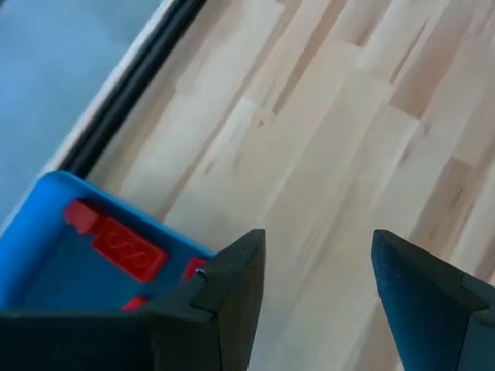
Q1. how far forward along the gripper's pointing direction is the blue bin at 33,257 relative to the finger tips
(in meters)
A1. 0.174 m.

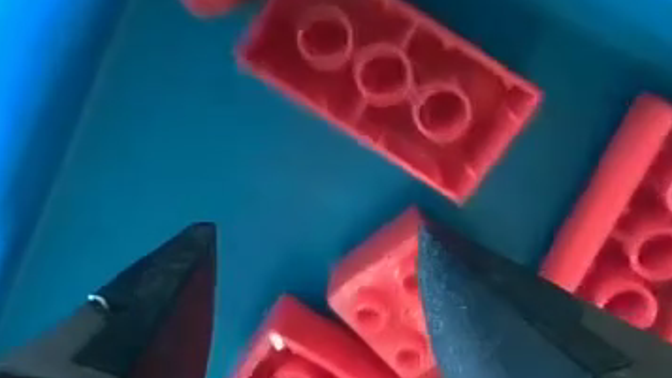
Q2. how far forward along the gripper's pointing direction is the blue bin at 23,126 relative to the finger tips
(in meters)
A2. 0.060 m.

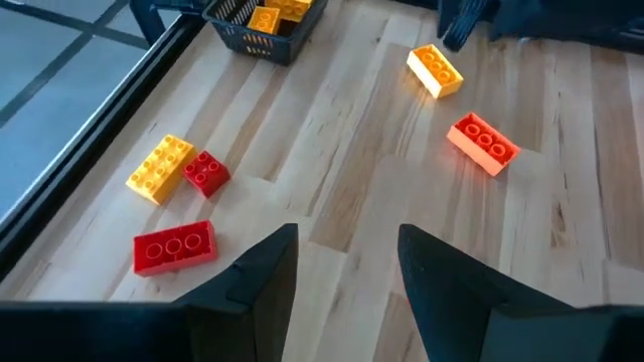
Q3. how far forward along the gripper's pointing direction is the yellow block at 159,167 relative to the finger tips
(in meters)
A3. 0.202 m.

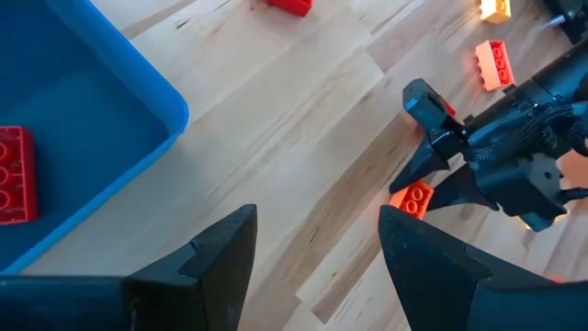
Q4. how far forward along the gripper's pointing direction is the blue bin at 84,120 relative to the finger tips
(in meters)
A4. 0.137 m.

